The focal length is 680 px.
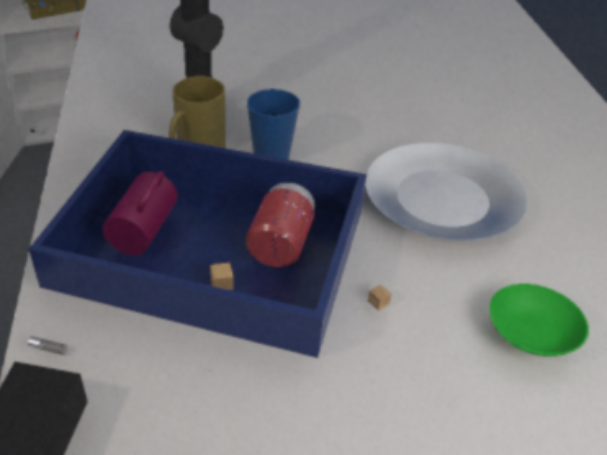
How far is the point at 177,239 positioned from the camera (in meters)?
1.006

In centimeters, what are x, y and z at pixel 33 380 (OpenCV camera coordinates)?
(-30.5, 17.3, 73.5)

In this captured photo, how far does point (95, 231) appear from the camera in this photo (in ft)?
3.306

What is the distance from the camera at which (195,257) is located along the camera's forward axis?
3.213ft

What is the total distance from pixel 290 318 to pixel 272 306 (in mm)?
26

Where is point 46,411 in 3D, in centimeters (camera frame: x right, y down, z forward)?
(-27.9, 20.0, 70.7)

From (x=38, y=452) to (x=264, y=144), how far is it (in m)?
0.619

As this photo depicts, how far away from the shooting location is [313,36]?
1.533m

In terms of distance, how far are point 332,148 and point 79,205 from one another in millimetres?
464

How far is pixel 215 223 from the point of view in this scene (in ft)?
3.409

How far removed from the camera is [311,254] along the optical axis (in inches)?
39.40

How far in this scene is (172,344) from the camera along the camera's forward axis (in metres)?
0.861

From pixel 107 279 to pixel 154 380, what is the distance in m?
0.150

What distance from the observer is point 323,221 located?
1.058 metres
